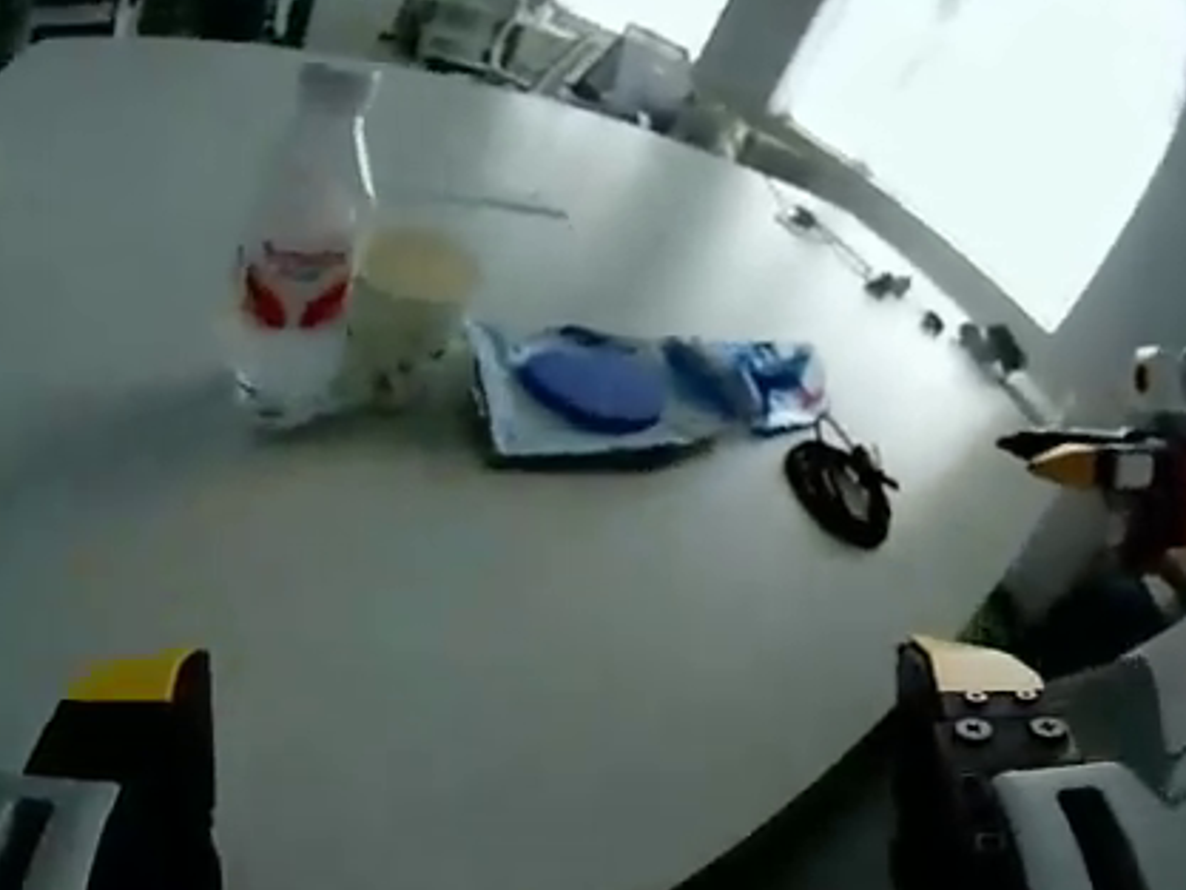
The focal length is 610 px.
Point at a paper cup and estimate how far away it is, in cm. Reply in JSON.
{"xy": [416, 280], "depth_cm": 30.2}
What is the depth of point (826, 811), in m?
0.225
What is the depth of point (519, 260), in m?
0.531
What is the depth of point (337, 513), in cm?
26.8
